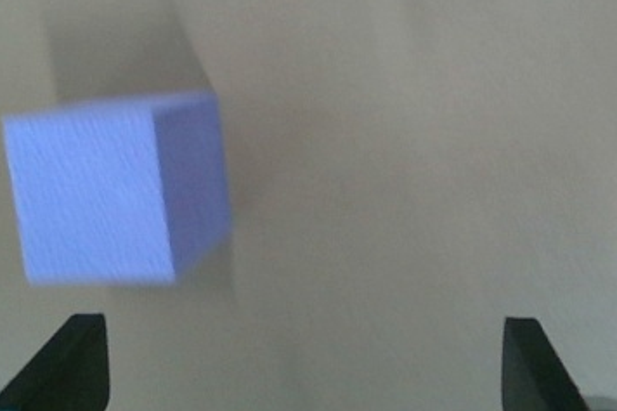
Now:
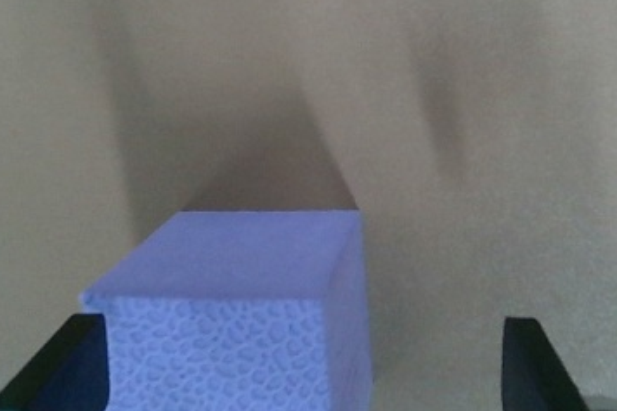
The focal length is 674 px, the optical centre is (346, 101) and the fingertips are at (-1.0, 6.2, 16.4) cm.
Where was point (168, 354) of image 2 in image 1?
[52, 158]
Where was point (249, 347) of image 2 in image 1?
[106, 148]
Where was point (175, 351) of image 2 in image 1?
[57, 155]
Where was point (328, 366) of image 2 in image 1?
[161, 163]
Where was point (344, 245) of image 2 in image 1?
[192, 106]
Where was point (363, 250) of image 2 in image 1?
[218, 123]
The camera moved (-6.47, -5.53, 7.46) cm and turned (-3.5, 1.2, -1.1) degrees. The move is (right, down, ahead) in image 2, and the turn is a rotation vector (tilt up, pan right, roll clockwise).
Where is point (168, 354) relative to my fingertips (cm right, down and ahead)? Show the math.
In image 1: (52, 158)
Lens distortion: small
With the camera's turn undone = (52, 158) rotated by (3.5, -1.2, 1.1) degrees = (35, 111)
Parallax in y = 111 - 354 = -243 px
Pixels from centre = 111 - 101 = 10 px
Depth = (focal length * move down - pixels from centre * move ahead) / parallax = (674 * (-5.53) - 10 * 7.46) / (-243) = (-3727.22 - 74.6) / (-243) = -3801.82 / (-243) = 15.6 cm
Right of the camera = (x - centre x) * depth / focal length = (168 - 346) * 15.6 / 674 = -4.1 cm
Down from the camera = (y - centre y) * depth / focal length = (354 - 101) * 15.6 / 674 = 5.9 cm
From the fingertips = (right, down, depth) - fingertips = (-4.1, 5.9, 15.6) - (-1.0, 6.2, 16.4) = (-3.1, -0.3, -0.8) cm
If I closed now, would that point be between the fingertips? maybe
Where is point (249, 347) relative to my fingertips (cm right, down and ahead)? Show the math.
In image 1: (106, 148)
Lens distortion: small
With the camera's turn undone = (106, 148) rotated by (3.5, -1.2, 1.1) degrees = (90, 102)
Parallax in y = 102 - 347 = -245 px
Pixels from centre = 102 - 101 = 1 px
Depth = (focal length * move down - pixels from centre * move ahead) / parallax = (674 * (-5.53) - 1 * 7.46) / (-245) = (-3727.22 - 7.46) / (-245) = -3734.68 / (-245) = 15.2 cm
Right of the camera = (x - centre x) * depth / focal length = (249 - 346) * 15.2 / 674 = -2.2 cm
Down from the camera = (y - centre y) * depth / focal length = (347 - 101) * 15.2 / 674 = 5.5 cm
From the fingertips = (right, down, depth) - fingertips = (-2.2, 5.5, 15.2) - (-1.0, 6.2, 16.4) = (-1.2, -0.7, -1.2) cm
If I closed now, would that point be between the fingertips? yes
